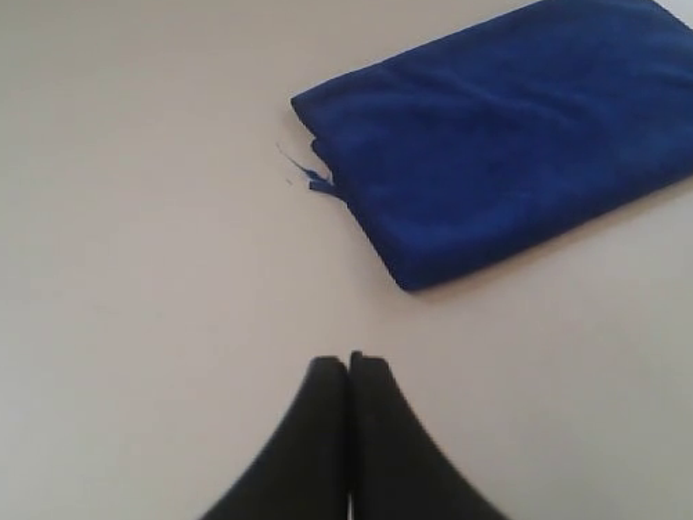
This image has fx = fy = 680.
In the real scene, point (293, 187) and the towel located at (542, 125) are separated by 17.0 centimeters, point to point.
In camera coordinates, point (293, 187) has a depth of 44.9 centimeters.
The estimated distance from point (126, 271) to point (345, 307) is 13.7 centimeters.
When the towel located at (542, 125) and point (183, 487) are compared by distance to the camera, the closer is point (183, 487).
Of point (173, 343) and point (414, 111), the one sitting further away is point (414, 111).
For point (67, 94) versus point (126, 271), the deeper object is point (67, 94).
The range from the camera to point (345, 307) is 39.4 centimeters.
